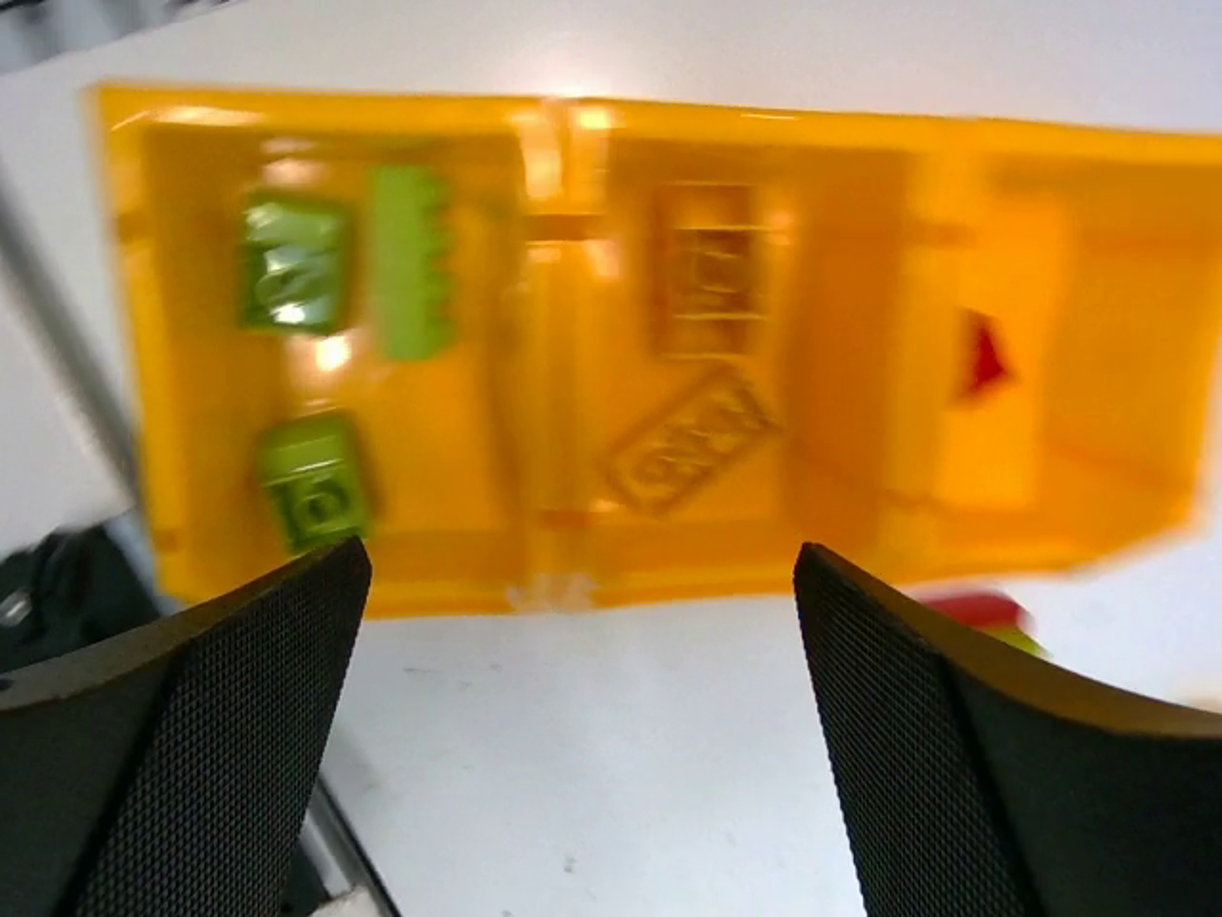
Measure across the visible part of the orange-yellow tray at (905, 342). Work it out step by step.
True size: about 35.2 cm
Opposite edges: (136, 346), (1207, 380)
Apparent size = sqrt((1207 - 136)^2 + (380 - 346)^2) = 1072 px
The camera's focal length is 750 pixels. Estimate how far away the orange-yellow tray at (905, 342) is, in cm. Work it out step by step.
Distance from the camera = focal length * true size / apparent size = 750 * 35.2 / 1072 = 24.6 cm
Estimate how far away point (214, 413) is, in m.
0.238
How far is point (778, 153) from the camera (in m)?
0.225
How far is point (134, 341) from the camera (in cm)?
20.3
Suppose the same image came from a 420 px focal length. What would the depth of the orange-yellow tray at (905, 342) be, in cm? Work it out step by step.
Distance from the camera = focal length * true size / apparent size = 420 * 35.2 / 1072 = 13.8 cm
